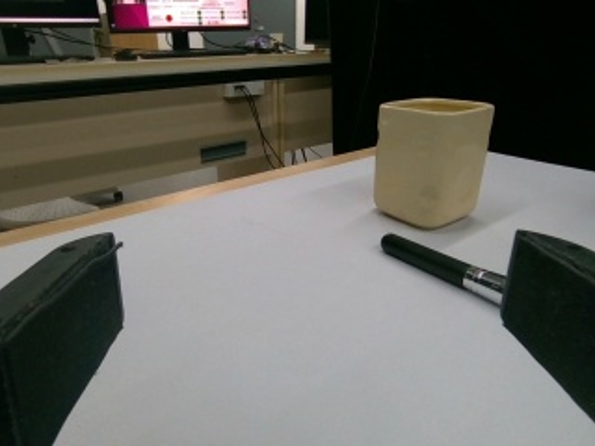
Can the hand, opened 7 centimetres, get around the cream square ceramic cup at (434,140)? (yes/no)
No

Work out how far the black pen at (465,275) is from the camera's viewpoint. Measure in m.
About 0.278 metres

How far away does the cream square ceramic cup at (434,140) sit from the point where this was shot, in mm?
About 335 millimetres

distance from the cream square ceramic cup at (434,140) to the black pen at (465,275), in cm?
About 12.0 centimetres

